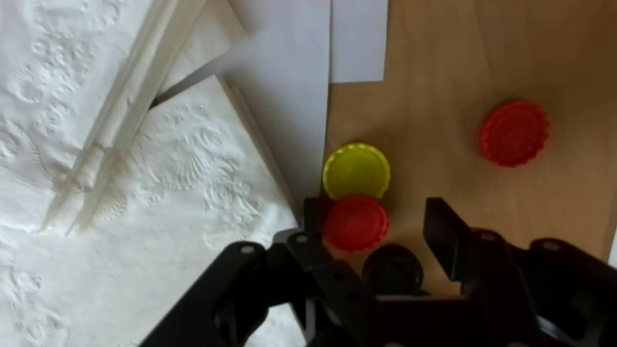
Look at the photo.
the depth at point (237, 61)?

Approximately 14.8 centimeters.

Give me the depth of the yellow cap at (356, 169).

Approximately 16.2 centimeters.

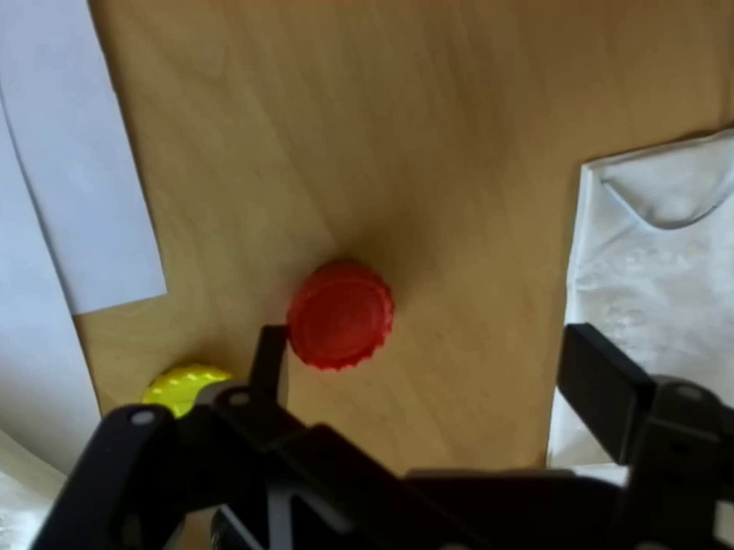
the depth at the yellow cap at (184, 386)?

Approximately 15.6 centimeters.

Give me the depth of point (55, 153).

Approximately 12.1 centimeters.

